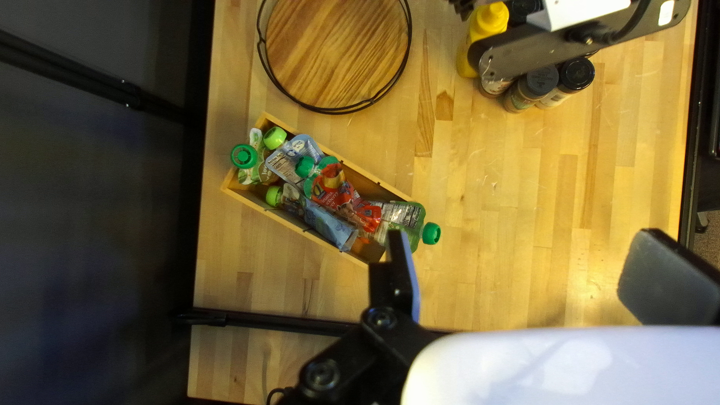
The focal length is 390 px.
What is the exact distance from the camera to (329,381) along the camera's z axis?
9.2 centimetres

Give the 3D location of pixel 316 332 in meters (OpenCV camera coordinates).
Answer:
(-0.067, 0.200, 0.641)

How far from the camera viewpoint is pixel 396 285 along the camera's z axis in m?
0.113

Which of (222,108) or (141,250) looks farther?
(141,250)

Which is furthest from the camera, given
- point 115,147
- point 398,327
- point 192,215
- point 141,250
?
point 192,215

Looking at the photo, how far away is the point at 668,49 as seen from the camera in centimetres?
60.4

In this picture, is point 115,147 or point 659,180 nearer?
point 659,180

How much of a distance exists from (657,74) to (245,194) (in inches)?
25.76

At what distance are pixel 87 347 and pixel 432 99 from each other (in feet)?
2.250

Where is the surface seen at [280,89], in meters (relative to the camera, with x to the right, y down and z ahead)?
(-0.125, -0.196, 0.637)

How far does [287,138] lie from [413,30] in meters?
0.276

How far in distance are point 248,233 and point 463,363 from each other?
2.068ft

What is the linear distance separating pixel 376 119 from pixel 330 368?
585mm

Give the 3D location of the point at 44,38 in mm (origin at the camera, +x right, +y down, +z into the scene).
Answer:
(-445, -244, 557)

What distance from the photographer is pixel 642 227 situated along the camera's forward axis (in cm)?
61.1

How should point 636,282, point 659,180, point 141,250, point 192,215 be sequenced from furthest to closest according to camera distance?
point 192,215, point 141,250, point 659,180, point 636,282

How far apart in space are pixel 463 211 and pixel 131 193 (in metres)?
0.595

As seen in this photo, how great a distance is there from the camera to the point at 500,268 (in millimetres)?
631

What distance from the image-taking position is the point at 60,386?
1.918ft

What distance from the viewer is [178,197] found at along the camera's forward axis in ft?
2.848

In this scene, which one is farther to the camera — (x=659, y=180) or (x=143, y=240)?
(x=143, y=240)

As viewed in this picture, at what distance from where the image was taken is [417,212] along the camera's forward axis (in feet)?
1.898

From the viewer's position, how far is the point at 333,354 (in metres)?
0.099
